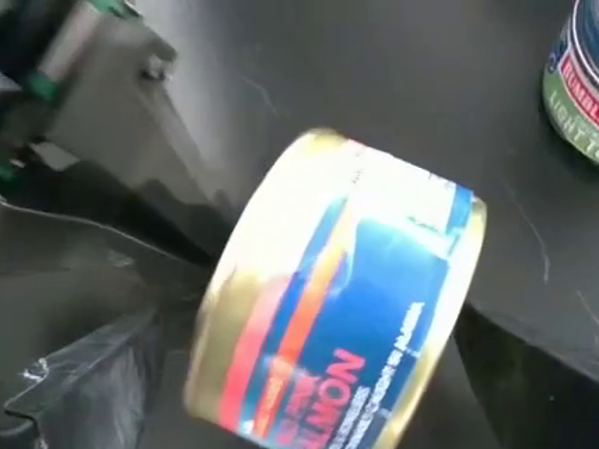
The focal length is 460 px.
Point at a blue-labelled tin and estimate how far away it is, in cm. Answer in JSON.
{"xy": [339, 288], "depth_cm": 8.8}
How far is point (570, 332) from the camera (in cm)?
14.8
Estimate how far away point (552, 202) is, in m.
0.163
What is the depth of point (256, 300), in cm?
8.9
